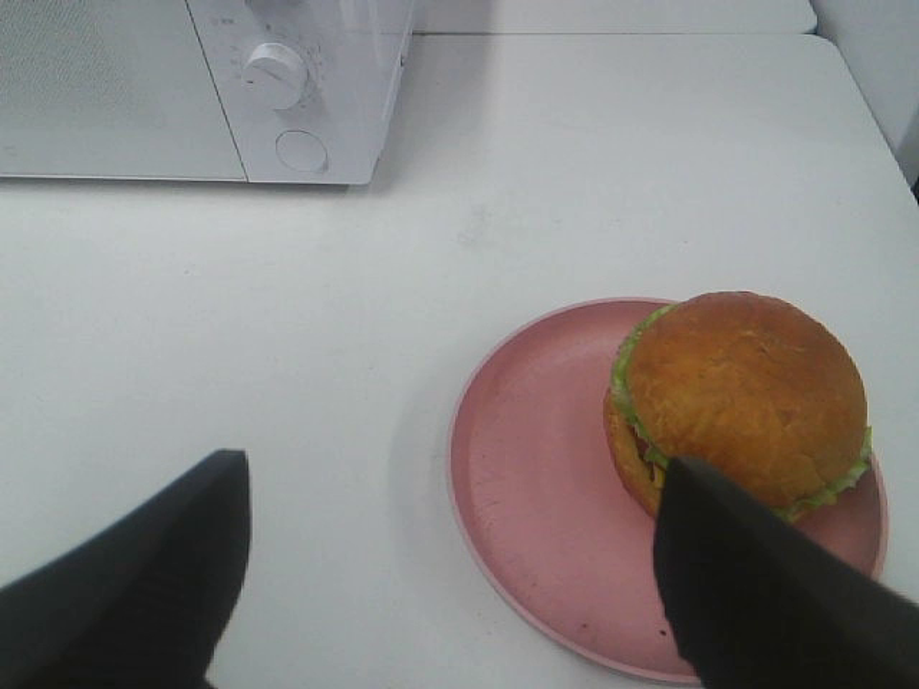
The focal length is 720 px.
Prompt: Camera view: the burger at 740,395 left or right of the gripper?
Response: Right.

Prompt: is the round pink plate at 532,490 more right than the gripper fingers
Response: Yes.

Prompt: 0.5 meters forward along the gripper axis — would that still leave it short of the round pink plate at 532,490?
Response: No.

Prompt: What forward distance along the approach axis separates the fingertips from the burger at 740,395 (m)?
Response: ~0.16 meters.

